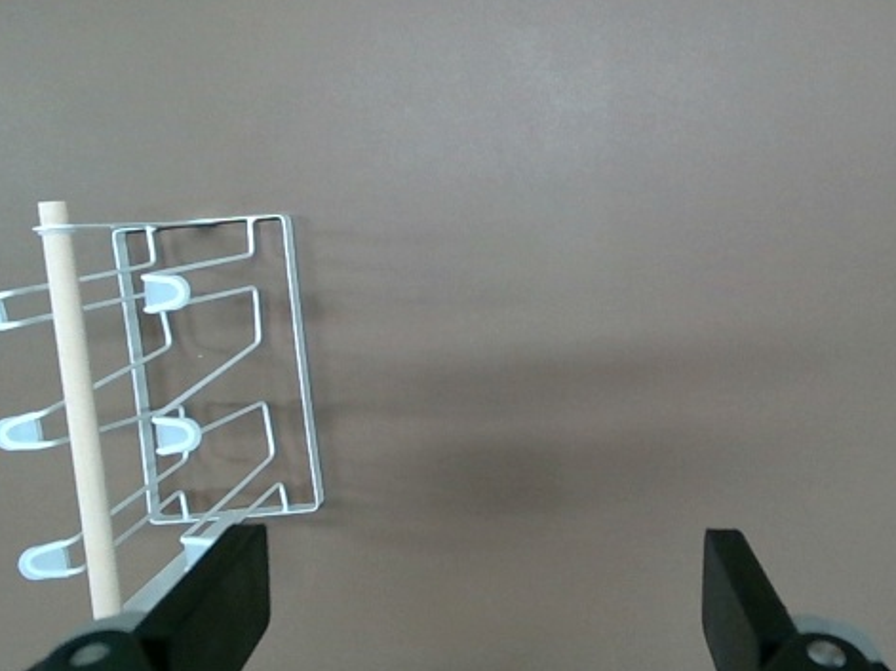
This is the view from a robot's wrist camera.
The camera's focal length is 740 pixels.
Q1. Should you shift left or right to be lined up with the dowel seen at (59, 244)? Format: JSON
A1. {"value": "left"}

Q2. Depth estimate for the dowel seen at (59, 244), please. I need it in centimeters. Format: JSON
A2. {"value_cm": 38.4}

Q3. Self-check: in my camera frame, up or down to aim at the dowel seen at (59, 244)? Format: JSON
A3. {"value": "up"}

